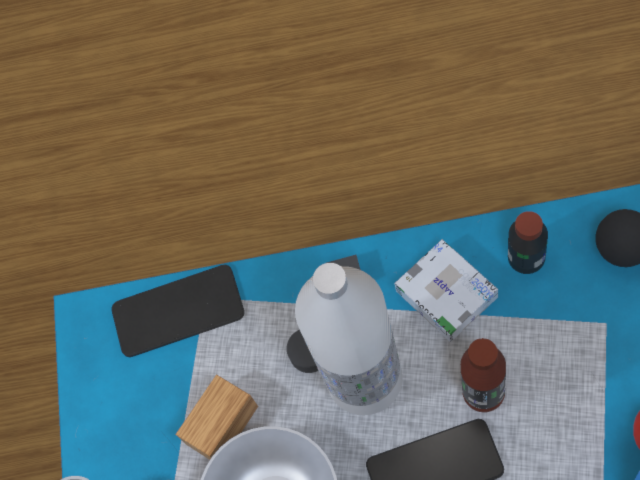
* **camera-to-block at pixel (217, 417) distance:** 1.3 m.
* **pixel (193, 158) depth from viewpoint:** 2.4 m.
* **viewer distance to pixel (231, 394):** 1.3 m.
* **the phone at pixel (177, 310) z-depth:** 1.4 m.
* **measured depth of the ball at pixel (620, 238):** 1.3 m.
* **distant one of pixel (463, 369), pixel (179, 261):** Pixel (179, 261).
